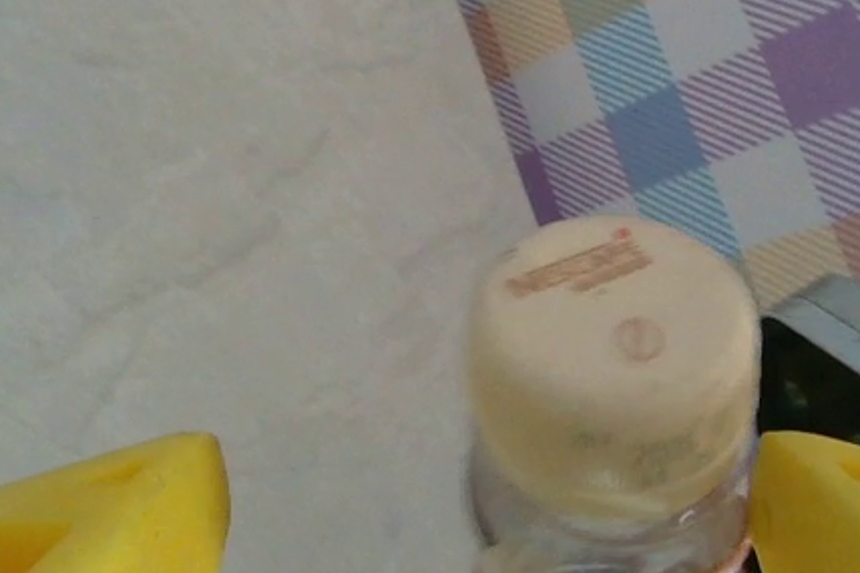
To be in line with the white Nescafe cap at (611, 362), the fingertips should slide 1.2 cm right.
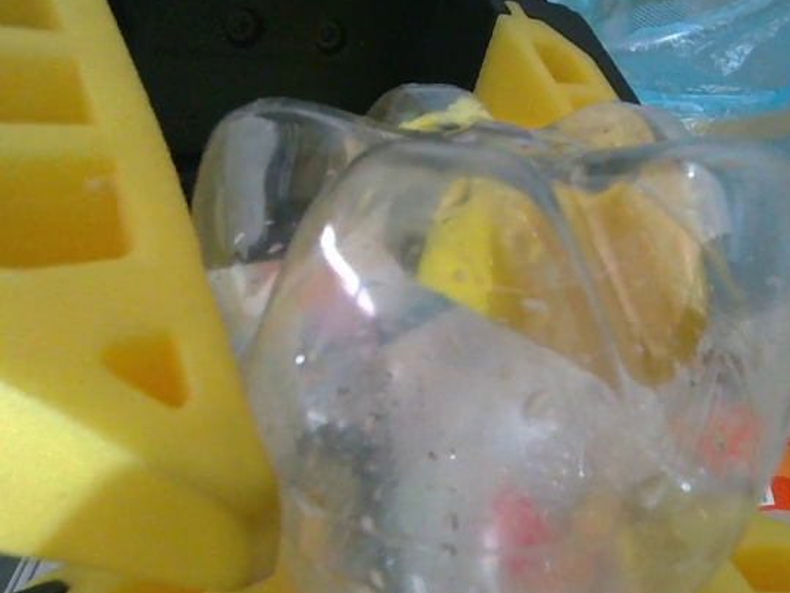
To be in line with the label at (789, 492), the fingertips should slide 19.6 cm right.
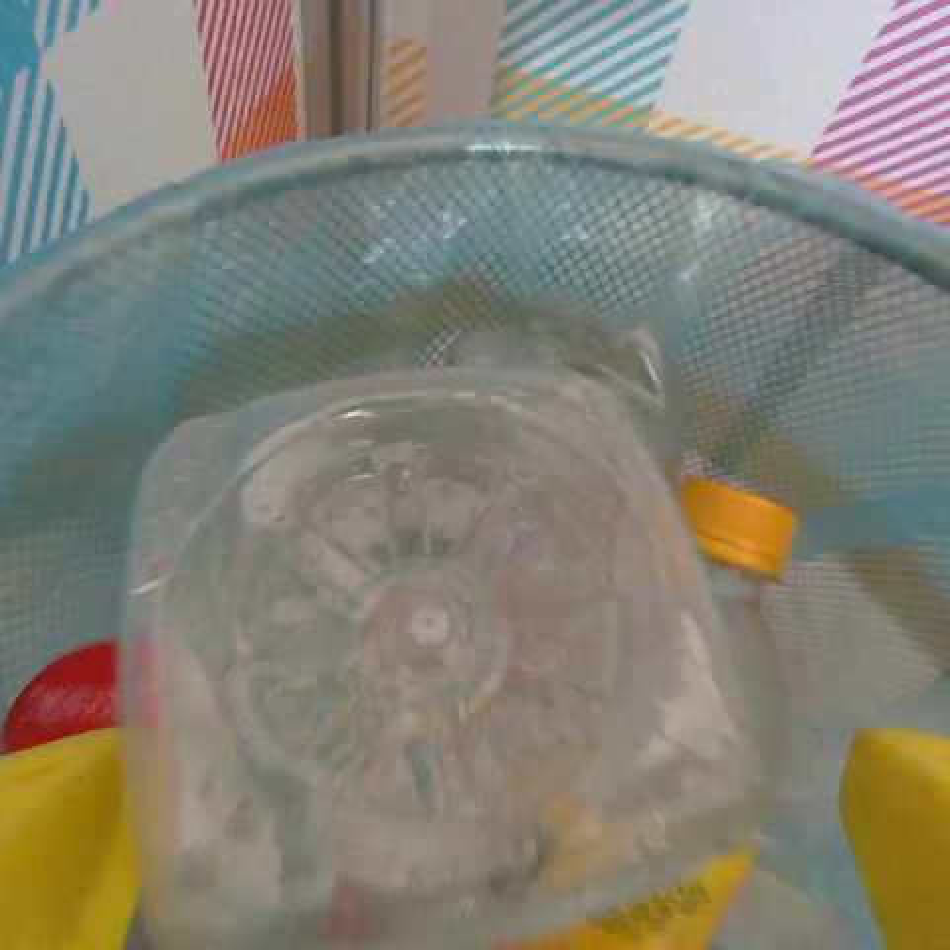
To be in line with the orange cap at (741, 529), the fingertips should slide 5.9 cm right.
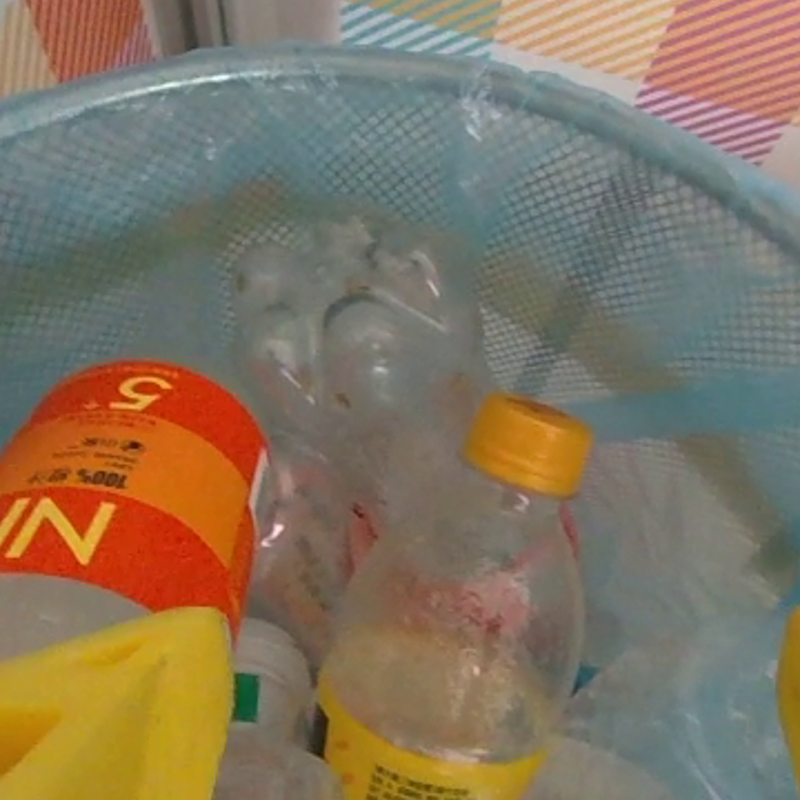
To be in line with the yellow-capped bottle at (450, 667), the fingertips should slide 1.2 cm left.
